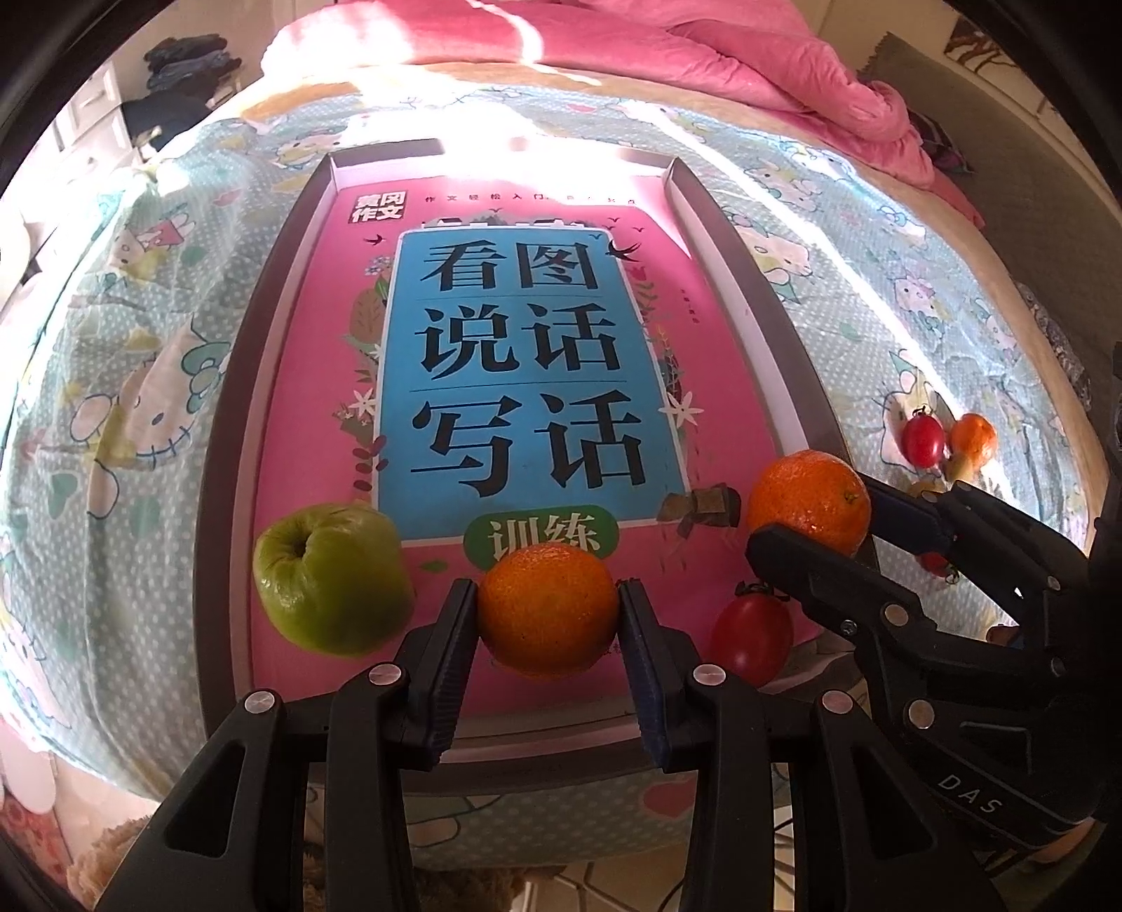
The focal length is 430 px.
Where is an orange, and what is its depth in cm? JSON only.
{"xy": [549, 609], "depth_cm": 10.1}
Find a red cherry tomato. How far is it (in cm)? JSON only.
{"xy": [752, 637], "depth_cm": 11.6}
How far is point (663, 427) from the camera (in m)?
0.16
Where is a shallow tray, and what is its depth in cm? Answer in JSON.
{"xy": [751, 295], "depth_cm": 18.1}
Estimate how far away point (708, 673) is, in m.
0.08
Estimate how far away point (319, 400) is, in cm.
14.8
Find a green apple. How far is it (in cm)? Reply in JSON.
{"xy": [330, 579], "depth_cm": 8.3}
